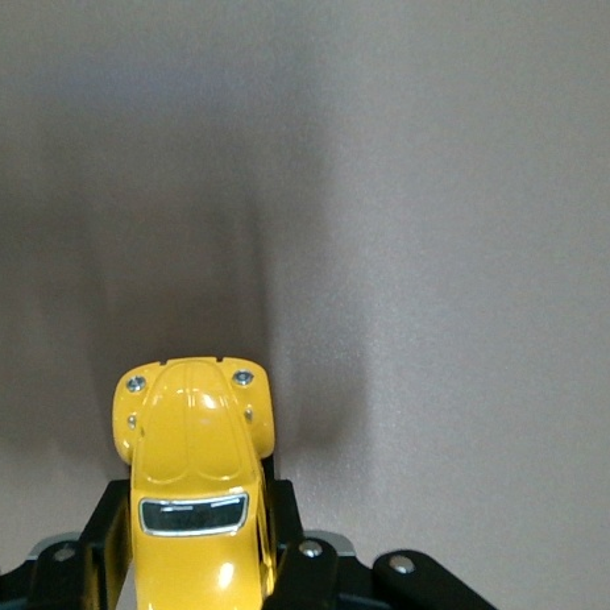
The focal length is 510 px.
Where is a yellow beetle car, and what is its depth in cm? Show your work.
Location: (193, 418)
Endpoints: (131, 495), (264, 494)
Size in the image = sqrt((264 - 131)^2 + (495 - 494)^2) = 133 px
Actual size ≈ 3.5 cm
Depth = focal length * actual size / size in the image = 510 * 3.5 / 133 = 13.4 cm
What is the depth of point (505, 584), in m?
0.170
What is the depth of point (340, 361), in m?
0.160
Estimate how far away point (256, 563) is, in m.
0.131
